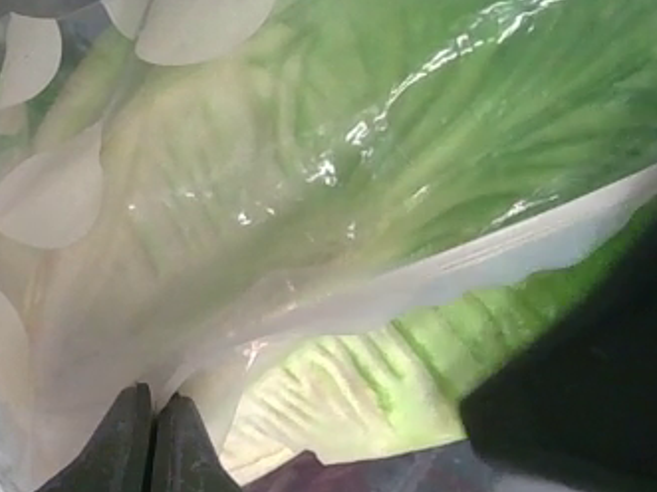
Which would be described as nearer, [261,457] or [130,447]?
[130,447]

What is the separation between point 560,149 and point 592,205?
11 mm

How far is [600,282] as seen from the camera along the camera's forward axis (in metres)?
0.13

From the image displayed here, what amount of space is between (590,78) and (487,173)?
0.80 inches

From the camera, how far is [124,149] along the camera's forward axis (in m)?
0.15

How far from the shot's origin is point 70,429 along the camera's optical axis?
153mm

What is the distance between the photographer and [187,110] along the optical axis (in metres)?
0.15

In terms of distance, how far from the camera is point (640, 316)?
0.415 ft

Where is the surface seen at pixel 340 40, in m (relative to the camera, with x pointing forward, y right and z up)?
(0.148, 0.001, 0.034)

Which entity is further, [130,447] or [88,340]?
[88,340]

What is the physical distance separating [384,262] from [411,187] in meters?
0.01

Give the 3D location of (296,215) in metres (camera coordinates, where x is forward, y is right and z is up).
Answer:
(0.146, -0.006, 0.005)

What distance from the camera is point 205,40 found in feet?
0.50

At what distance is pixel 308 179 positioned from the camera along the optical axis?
145mm

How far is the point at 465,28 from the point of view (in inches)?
5.59

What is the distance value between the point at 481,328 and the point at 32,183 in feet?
0.28

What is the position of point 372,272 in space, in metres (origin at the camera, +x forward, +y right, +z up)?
(0.141, 0.006, -0.005)

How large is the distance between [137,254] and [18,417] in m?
0.04

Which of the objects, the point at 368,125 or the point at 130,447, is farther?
the point at 368,125

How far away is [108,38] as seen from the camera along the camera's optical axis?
162 mm

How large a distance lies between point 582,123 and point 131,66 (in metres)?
0.08
